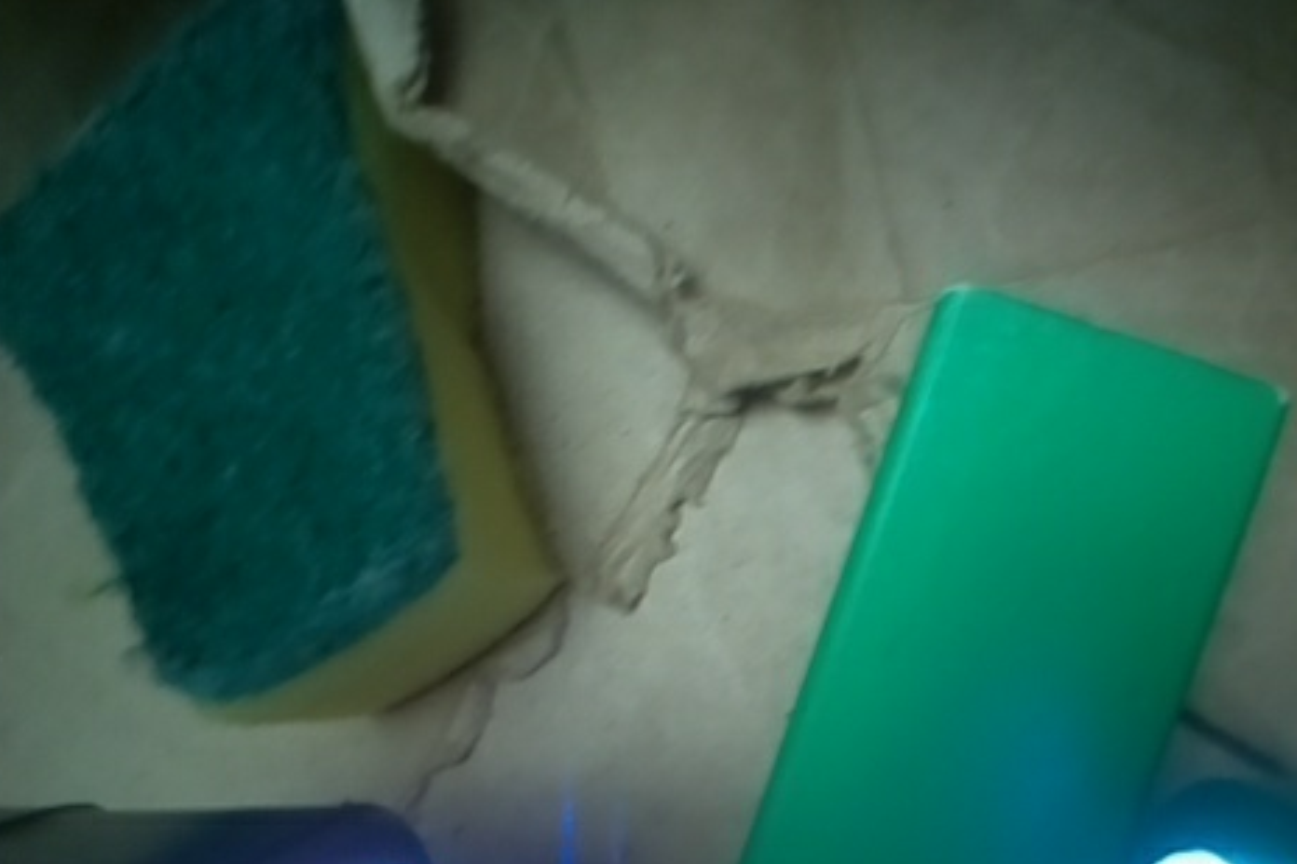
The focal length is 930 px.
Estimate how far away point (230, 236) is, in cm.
7.1
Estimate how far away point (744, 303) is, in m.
0.088
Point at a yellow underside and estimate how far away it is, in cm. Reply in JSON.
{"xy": [501, 577], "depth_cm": 7.8}
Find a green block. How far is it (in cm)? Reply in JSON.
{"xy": [1071, 471], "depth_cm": 7.1}
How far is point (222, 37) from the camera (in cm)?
7.3
